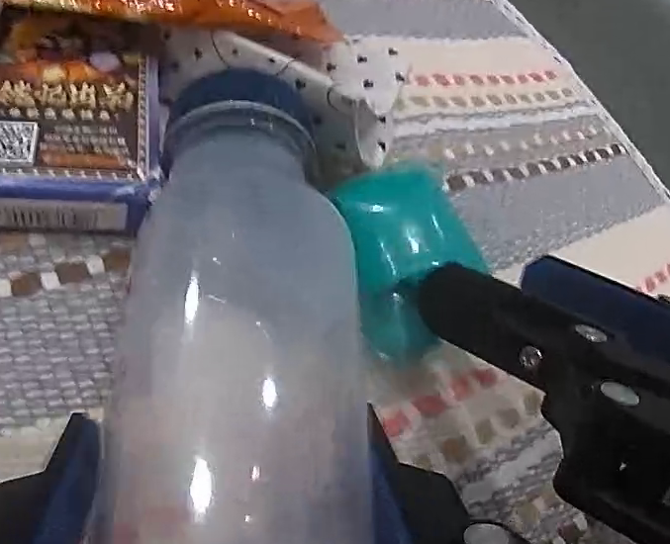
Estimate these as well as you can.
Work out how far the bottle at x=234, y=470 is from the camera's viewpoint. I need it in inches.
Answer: I'd say 4in.
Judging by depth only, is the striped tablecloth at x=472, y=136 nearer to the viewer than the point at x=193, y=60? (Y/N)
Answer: N
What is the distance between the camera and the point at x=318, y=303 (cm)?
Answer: Estimated at 12cm.
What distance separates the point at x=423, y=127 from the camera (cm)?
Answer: Roughly 24cm.
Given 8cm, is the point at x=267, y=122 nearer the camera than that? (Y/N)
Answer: N
